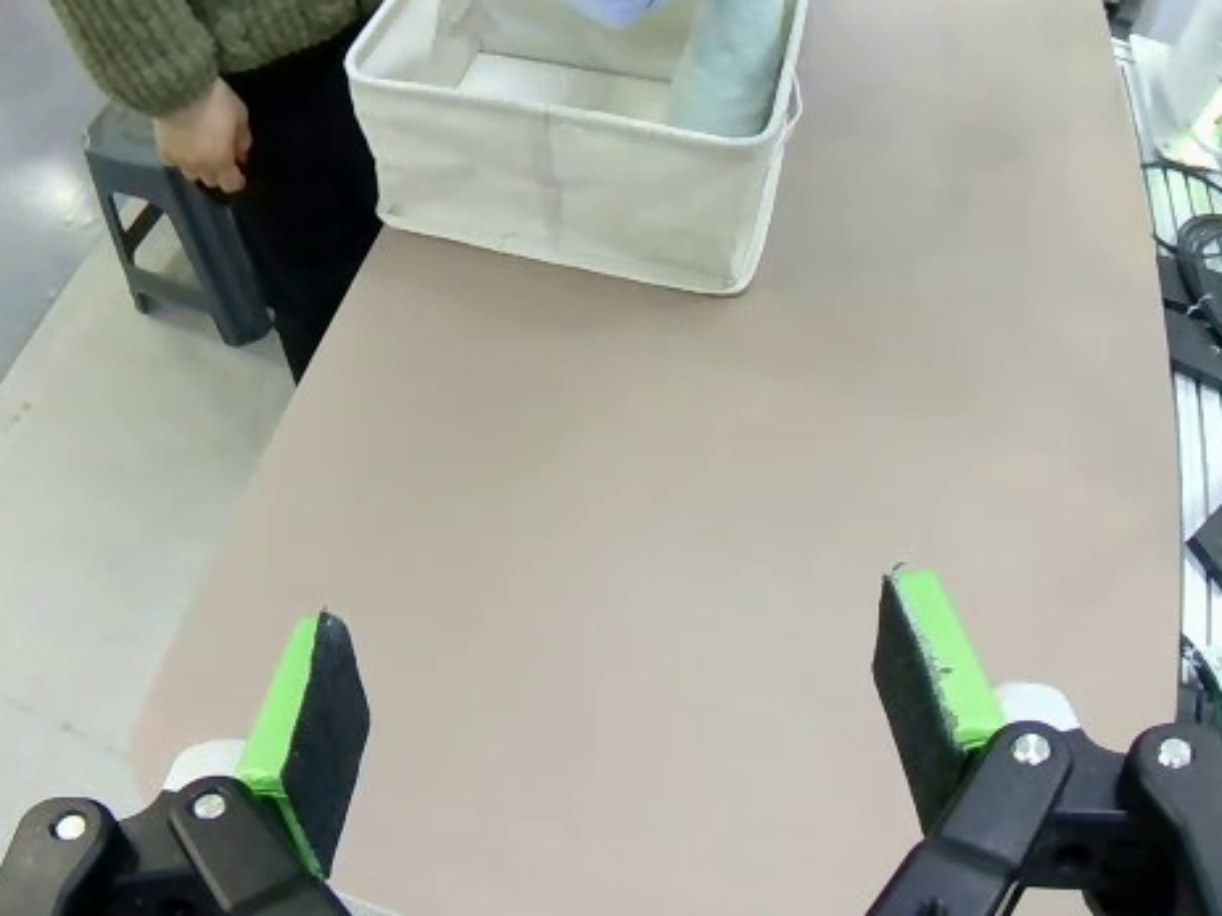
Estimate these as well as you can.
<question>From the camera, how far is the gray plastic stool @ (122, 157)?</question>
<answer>~146.4 centimetres</answer>
